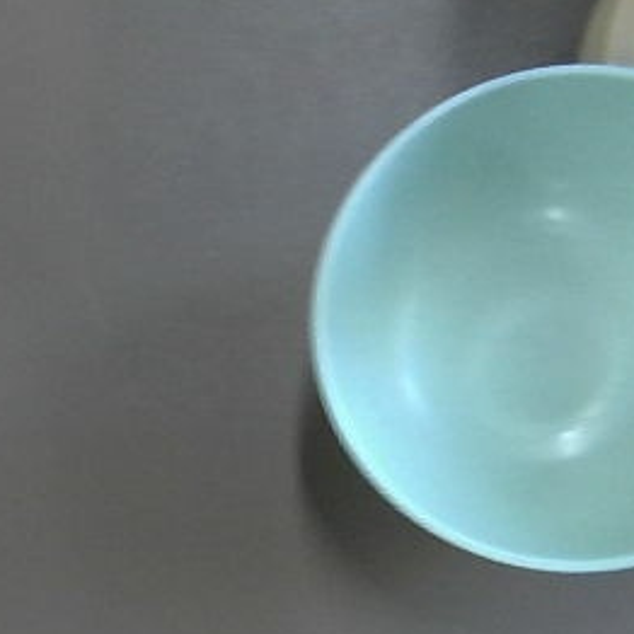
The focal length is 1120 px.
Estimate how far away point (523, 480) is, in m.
0.34
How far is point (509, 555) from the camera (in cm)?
28.9
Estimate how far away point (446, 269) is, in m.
0.34
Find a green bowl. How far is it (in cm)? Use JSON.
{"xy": [584, 315], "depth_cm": 34.2}
